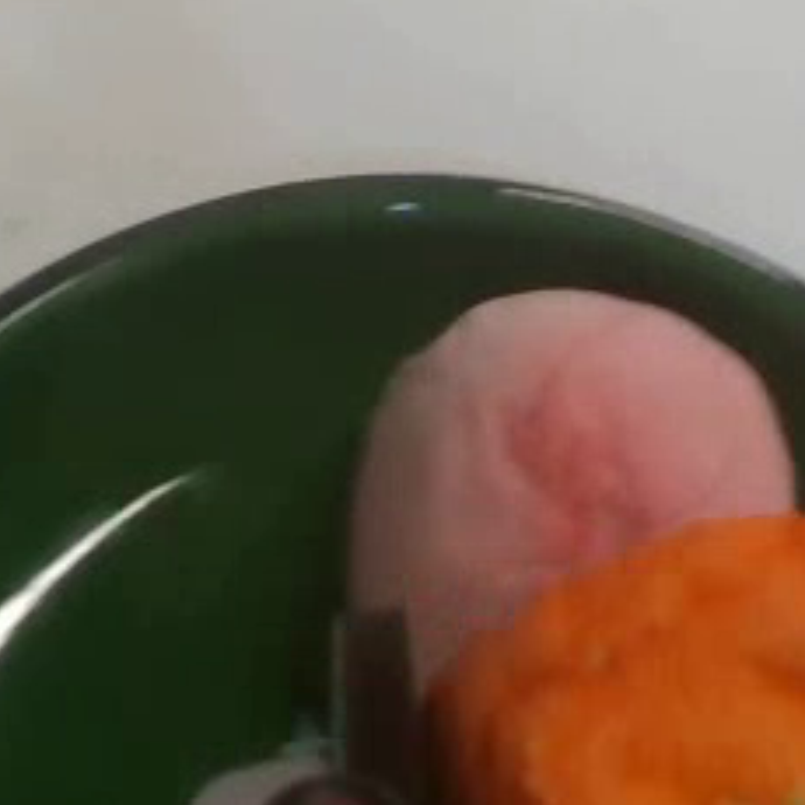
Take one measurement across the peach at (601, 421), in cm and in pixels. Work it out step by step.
Actual size ≈ 6.4 cm
Edges: (352, 540), (738, 357)
Size in pixels = sqrt((738 - 352)^2 + (540 - 357)^2) = 427 px
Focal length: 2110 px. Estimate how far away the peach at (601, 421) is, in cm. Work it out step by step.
Depth = focal length * actual size / size in pixels = 2110 * 6.4 / 427 = 31.6 cm
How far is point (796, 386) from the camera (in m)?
0.350
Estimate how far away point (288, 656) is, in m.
0.345
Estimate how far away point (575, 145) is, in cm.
40.0
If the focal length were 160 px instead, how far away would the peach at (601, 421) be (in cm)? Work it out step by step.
Depth = focal length * actual size / size in pixels = 160 * 6.4 / 427 = 2.4 cm
